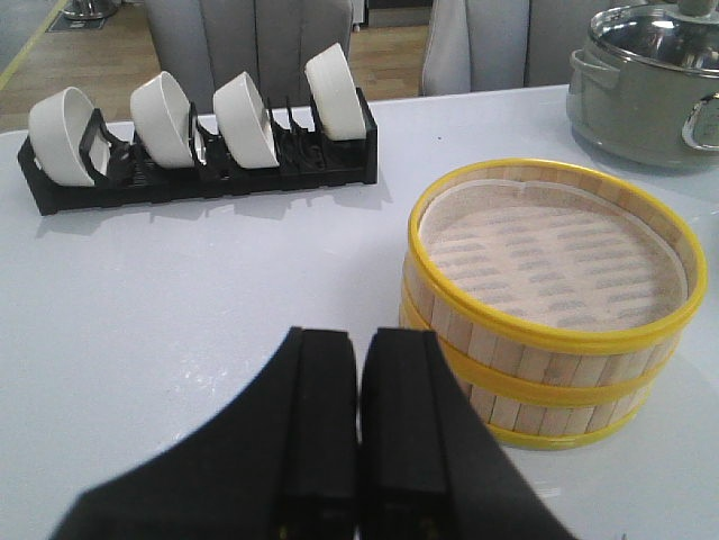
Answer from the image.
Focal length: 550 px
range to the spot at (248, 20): 1406 millimeters
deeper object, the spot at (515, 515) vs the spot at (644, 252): The spot at (644, 252)
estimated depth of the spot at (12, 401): 455 millimeters
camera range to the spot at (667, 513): 389 millimeters
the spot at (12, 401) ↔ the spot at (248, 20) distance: 1179 millimeters
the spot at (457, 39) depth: 995 millimeters
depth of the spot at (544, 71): 1088 millimeters
